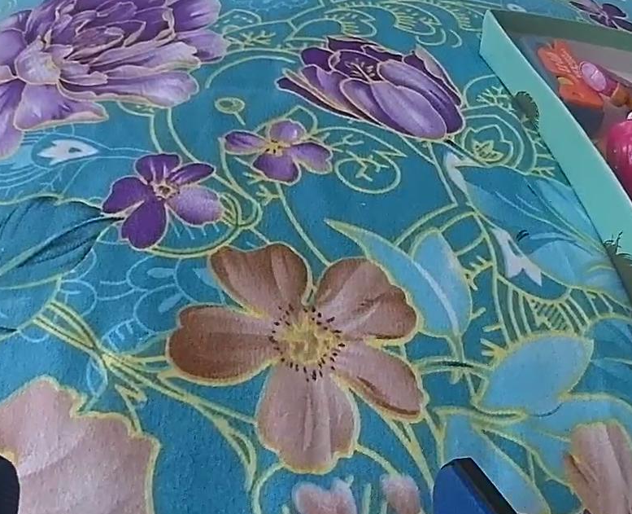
Please estimate how far pixel <520, 185> lies from pixel <348, 41>. [m]
Answer:
0.133 m
checking depth order, pixel <451, 388> or pixel <74, 58> nearer the camera?
Answer:
Pixel <451, 388>
What distance separates pixel <341, 107> from the camera? [m]
Answer:
0.228 m
what depth is pixel <348, 41> at
[m]
Answer:
0.270 m
From where this photo was taken, how far away is pixel <42, 68>? [m]
Answer:
0.247 m
